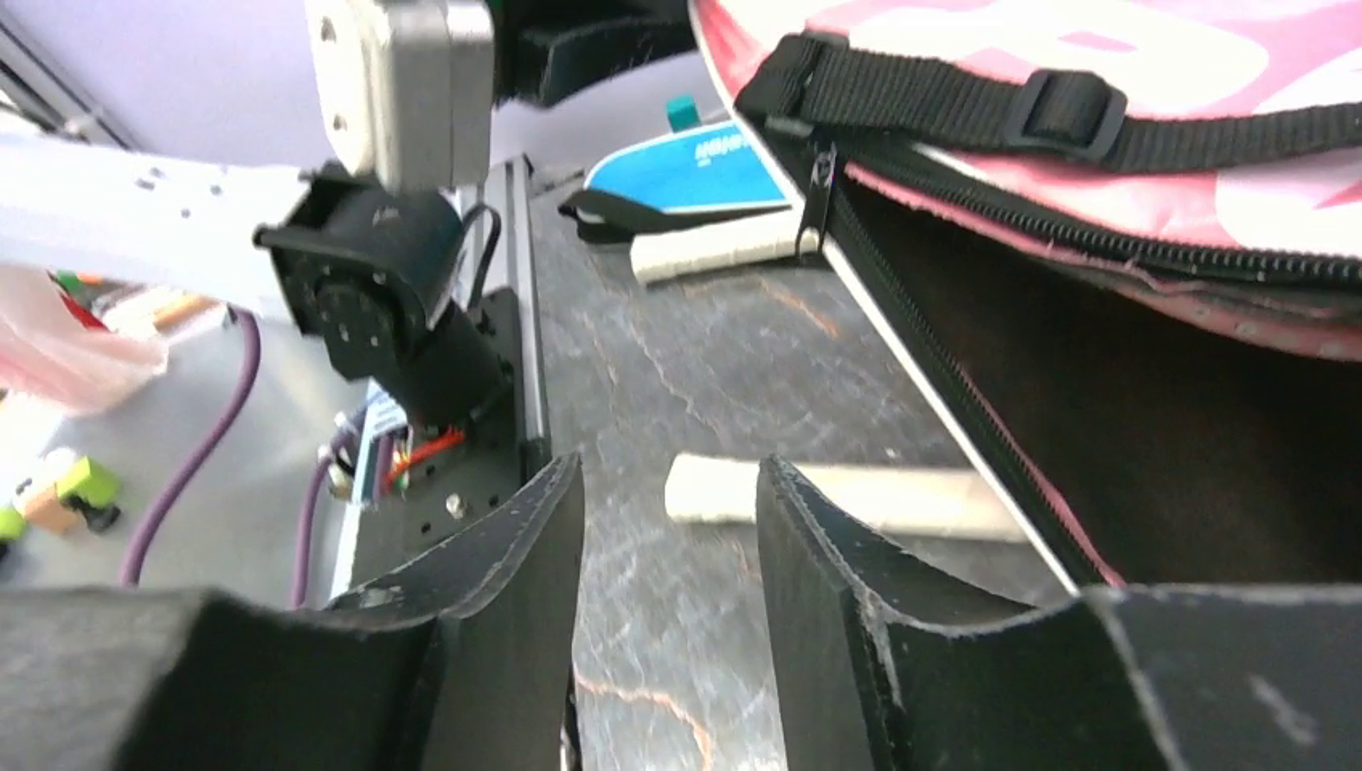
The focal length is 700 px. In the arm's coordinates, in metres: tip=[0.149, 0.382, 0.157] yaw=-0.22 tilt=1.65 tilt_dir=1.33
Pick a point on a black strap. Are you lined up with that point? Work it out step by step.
Black strap: at (829, 87)
Where the gripper would land if it went straight down: (803, 702)
Error right in the picture ≈ 0.051 m
Error up in the picture ≈ 0.070 m
Picture right, in the arm's axes = (cos(yaw), sin(yaw)) = (cos(-0.22), sin(-0.22)) = (0.976, -0.218)
Picture up, in the arm's axes = (-sin(yaw), cos(yaw)) = (0.218, 0.976)
Move = error right × picture right + error up × picture up = 0.051 × (0.976, -0.218) + 0.070 × (0.218, 0.976) = (0.065, 0.057) m
Target = tip + move = (0.149, 0.382) + (0.065, 0.057) = (0.214, 0.439) m
Length of the move = √(0.065² + 0.057²) = 0.086 m
Lined up (within 0.02 m)? 0.086 ≥ 0.02, so no
